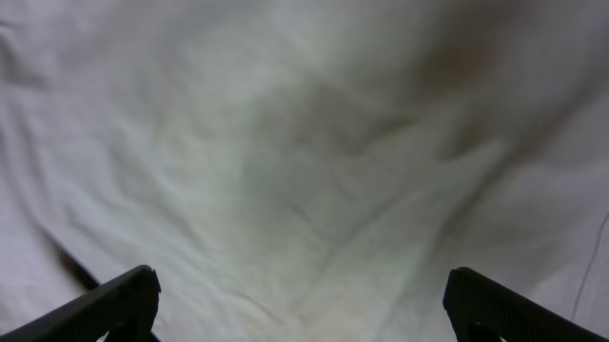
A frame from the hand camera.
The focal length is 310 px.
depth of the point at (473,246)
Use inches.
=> I'd say 5.7 in.
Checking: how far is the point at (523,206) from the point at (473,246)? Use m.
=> 0.029 m
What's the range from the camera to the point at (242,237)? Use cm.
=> Looks like 17.7 cm.
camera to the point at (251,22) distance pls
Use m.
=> It's about 0.127 m away.
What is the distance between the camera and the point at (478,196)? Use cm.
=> Around 13.5 cm.
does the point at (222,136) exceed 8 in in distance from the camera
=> No
